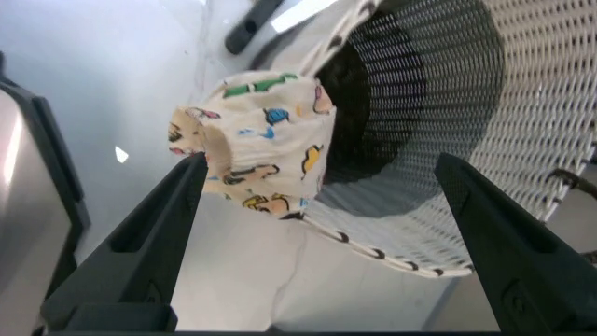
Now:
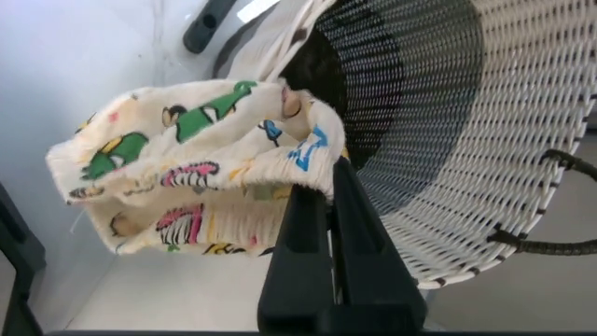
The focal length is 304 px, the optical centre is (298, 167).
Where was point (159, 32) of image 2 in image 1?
[205, 32]
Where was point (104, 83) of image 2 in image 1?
[152, 74]
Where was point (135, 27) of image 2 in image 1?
[185, 26]
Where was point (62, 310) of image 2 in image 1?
hidden
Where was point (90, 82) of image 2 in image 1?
[139, 72]
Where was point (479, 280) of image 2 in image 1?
hidden
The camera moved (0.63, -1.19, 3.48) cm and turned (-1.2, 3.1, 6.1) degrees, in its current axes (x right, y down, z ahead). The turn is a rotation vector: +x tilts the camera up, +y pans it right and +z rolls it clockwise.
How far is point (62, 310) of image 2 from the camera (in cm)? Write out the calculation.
Same point in image 1: hidden, so can't triangulate
Depth by eye ≈ 50.9 cm
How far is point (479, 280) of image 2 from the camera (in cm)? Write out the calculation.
Same point in image 1: hidden, so can't triangulate
Depth by eye ≈ 100.5 cm
